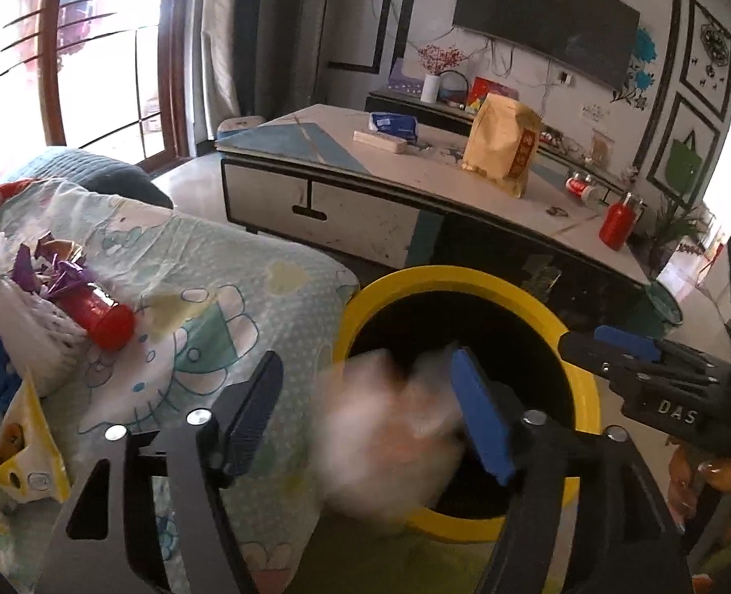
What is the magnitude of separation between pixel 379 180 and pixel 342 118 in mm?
568

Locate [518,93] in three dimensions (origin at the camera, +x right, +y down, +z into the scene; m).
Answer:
(1.033, -1.351, 1.546)

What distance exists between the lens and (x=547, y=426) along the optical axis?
68mm

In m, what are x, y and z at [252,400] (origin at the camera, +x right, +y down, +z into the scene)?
(-0.034, 0.032, 0.086)

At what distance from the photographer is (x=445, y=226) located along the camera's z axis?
0.686 meters

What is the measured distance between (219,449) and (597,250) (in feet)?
2.839

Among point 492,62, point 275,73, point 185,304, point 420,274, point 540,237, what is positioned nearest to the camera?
point 185,304

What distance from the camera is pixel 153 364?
0.137 meters

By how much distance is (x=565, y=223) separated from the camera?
0.681 m

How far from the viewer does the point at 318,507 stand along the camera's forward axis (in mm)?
163

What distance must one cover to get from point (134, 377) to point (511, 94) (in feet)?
7.483

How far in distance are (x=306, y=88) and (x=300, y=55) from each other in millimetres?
260

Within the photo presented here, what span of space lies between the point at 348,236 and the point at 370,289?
0.562 metres

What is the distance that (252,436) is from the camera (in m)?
0.083

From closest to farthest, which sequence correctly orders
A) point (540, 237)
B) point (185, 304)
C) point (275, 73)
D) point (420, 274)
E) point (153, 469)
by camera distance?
point (153, 469) → point (185, 304) → point (420, 274) → point (540, 237) → point (275, 73)

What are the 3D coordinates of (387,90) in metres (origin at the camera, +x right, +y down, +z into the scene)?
(0.150, -1.369, 1.720)

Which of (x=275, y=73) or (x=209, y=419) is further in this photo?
(x=275, y=73)

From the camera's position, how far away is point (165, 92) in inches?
49.44

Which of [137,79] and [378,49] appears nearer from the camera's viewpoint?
[137,79]

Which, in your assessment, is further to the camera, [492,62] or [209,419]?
[492,62]

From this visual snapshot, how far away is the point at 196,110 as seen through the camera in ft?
4.646

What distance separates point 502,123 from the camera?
63.5cm

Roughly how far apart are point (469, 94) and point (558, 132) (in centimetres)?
67.1
